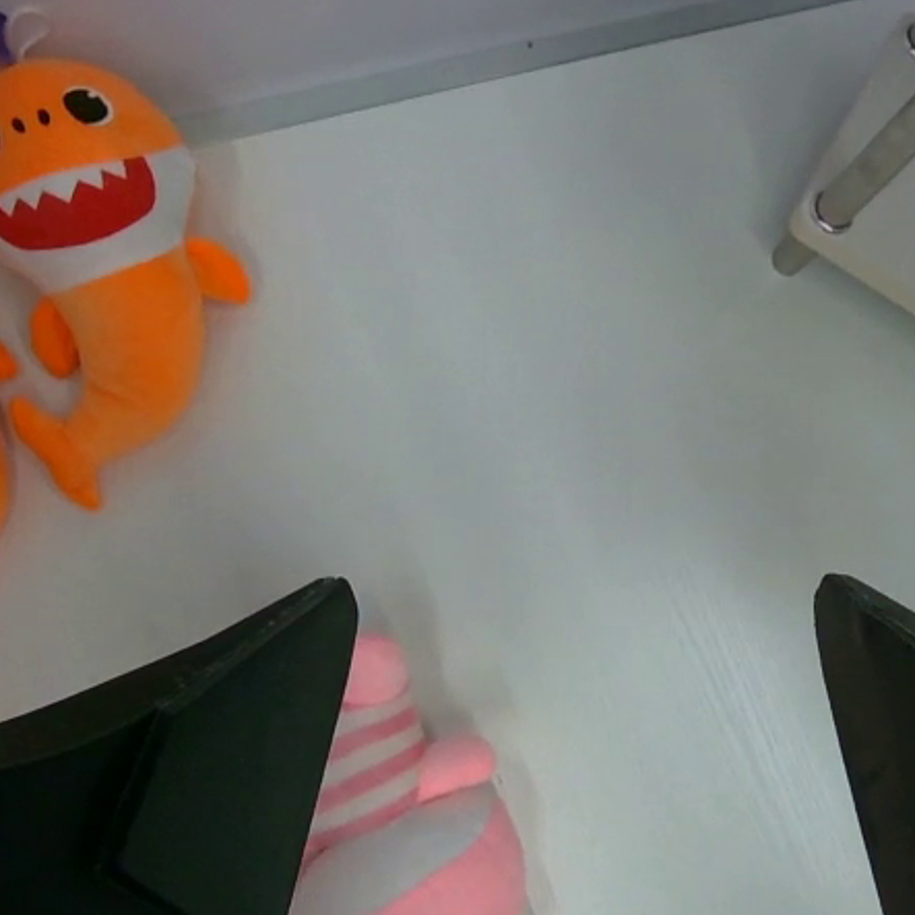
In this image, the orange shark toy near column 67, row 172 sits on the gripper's left.
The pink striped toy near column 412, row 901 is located twenty-eight centimetres from the end effector's fingertips.
